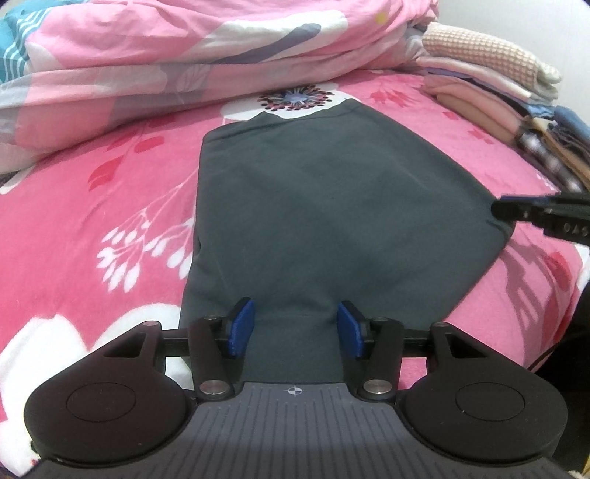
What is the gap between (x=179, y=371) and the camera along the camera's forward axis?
13.0 centimetres

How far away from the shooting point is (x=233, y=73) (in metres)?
0.37

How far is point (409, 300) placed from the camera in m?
0.15

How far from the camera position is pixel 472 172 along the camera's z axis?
298mm

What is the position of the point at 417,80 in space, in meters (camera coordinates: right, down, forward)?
(0.350, -0.467, 0.640)

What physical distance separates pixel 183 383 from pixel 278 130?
225 mm

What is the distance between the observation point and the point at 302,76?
1.472 ft

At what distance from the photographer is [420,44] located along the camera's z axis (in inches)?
24.32

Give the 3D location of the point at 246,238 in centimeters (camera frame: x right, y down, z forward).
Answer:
(-3.0, -0.3, 16.6)

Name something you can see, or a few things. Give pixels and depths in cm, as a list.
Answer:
- dark grey garment (332, 206): 18.2 cm

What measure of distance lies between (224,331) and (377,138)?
24.1cm

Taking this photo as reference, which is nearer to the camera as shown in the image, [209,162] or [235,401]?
[235,401]

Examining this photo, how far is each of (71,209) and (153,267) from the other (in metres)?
0.16

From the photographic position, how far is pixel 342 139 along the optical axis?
0.816ft

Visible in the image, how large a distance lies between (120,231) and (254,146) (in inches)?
5.57

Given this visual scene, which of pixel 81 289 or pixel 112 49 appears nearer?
pixel 81 289

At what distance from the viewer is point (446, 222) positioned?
18.9 cm

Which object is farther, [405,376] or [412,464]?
[405,376]
